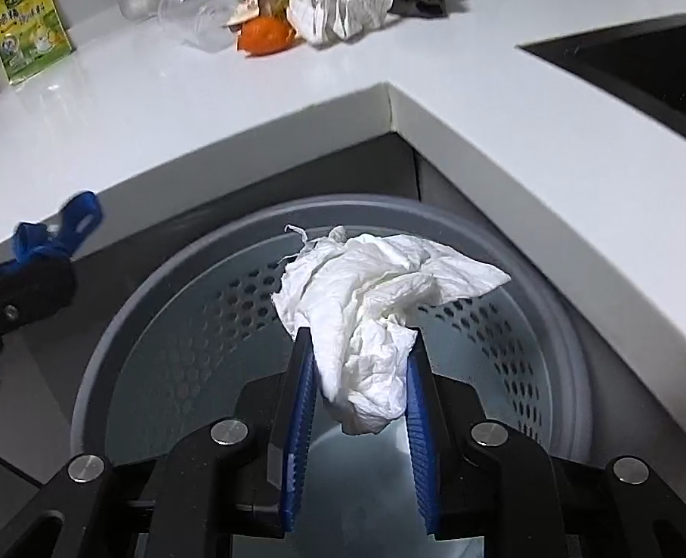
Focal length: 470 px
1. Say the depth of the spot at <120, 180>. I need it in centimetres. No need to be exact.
That's 24 cm.
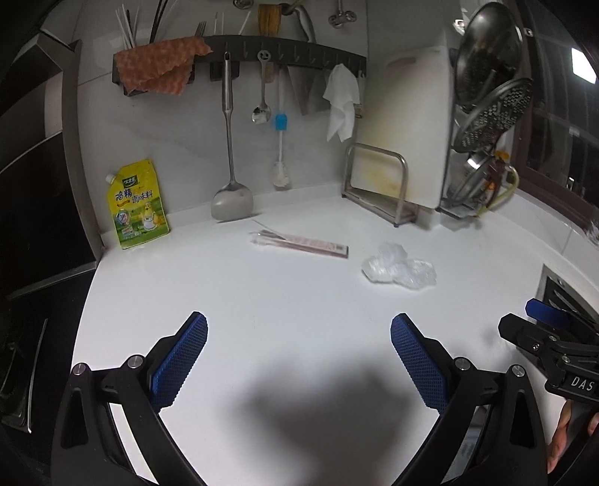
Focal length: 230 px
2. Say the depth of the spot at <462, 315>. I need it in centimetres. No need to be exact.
That's 27 cm.
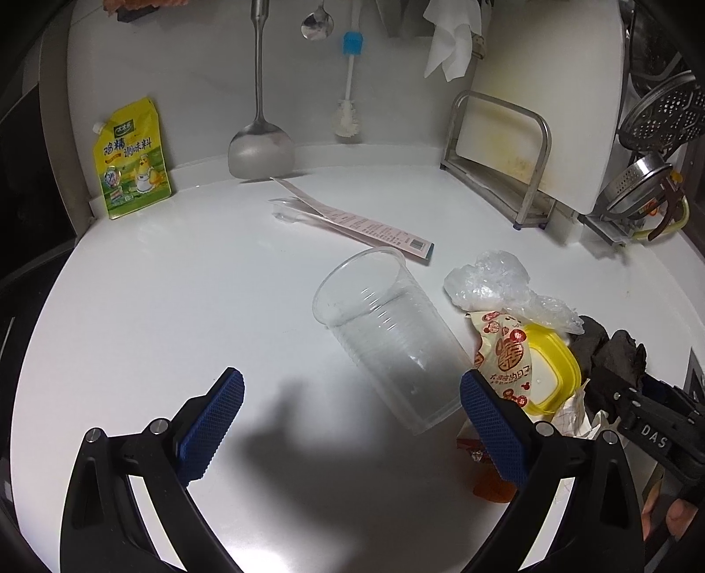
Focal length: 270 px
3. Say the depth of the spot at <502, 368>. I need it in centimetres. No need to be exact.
That's 14 cm.
